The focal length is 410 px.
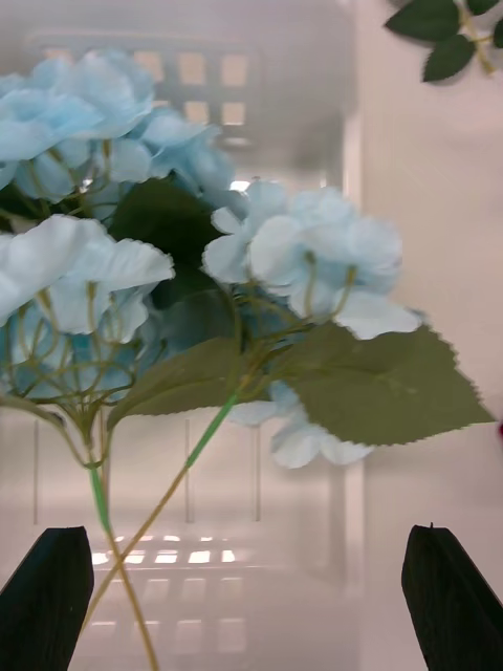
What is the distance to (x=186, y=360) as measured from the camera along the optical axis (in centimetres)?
21.8

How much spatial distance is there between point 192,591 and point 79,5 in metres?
0.36

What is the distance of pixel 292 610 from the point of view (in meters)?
0.30

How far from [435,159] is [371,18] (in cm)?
12.4

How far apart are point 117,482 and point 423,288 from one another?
0.27 m

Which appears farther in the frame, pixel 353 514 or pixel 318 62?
pixel 353 514

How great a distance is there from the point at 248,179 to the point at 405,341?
0.17 metres

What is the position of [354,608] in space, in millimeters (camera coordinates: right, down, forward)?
(79, 206, 306)

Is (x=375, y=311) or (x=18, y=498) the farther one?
(x=18, y=498)

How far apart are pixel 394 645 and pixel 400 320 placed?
0.27 metres

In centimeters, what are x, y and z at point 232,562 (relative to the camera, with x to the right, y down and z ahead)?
(-1.2, 16.4, 29.5)

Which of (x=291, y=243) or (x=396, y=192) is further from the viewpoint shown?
(x=396, y=192)

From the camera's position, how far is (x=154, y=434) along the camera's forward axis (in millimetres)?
294

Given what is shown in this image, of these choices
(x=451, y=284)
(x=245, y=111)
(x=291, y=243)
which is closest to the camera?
(x=291, y=243)

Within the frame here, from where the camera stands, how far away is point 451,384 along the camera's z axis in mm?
212

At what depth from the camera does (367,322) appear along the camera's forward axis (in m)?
0.20

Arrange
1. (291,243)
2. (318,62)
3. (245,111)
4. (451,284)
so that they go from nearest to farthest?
(291,243) → (318,62) → (245,111) → (451,284)

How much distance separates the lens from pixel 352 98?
26.8 centimetres

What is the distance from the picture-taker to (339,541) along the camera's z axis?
11.12 inches

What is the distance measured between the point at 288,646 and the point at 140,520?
5.77 inches

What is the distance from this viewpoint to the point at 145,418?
29.5 centimetres

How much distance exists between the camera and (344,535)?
274 millimetres

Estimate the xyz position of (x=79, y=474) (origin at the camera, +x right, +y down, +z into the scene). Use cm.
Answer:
(-12.0, 9.8, 28.9)
